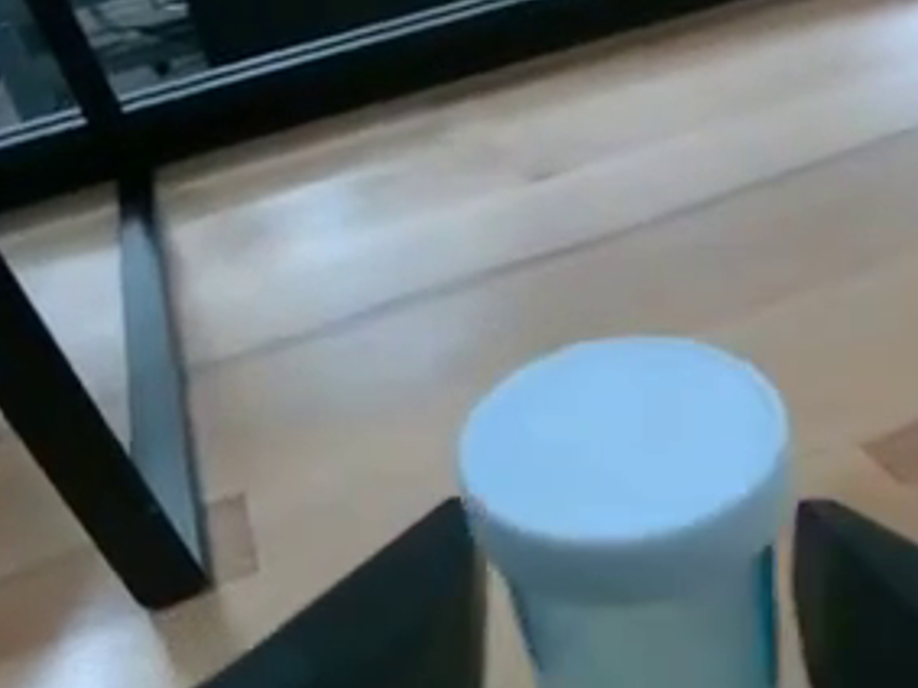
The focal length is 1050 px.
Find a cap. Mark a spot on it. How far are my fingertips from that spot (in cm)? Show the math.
Where the fingertips would meet: pixel (645, 543), depth ≈ 11.0 cm
Cap: pixel (627, 442), depth ≈ 8.5 cm
Ahead = object depth - fingertip depth = 8.5 - 11.0 = -2.5 cm
Right of the fingertips ≈ -0.4 cm
Down from the fingertips ≈ -1.2 cm
Distance = √(ahead² + right² + down²) = √((-2.5)² + (-0.4)² + (-1.2)²) = 2.8 cm
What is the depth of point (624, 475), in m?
0.082
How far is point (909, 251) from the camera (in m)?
0.217
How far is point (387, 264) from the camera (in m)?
0.253
